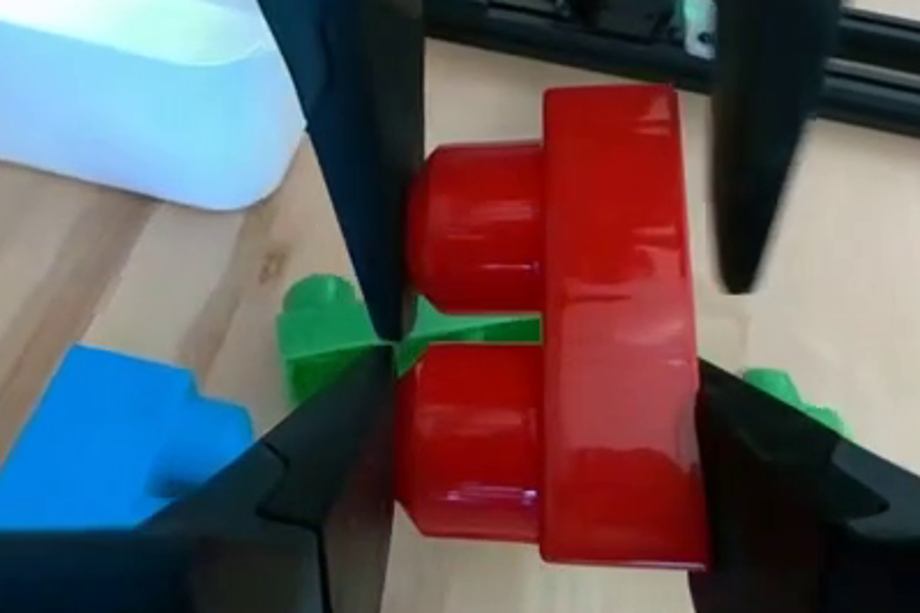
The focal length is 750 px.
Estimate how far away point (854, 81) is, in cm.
36.4
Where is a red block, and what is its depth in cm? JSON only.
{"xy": [547, 448], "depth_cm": 8.7}
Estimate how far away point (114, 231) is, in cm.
28.3
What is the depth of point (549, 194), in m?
0.100
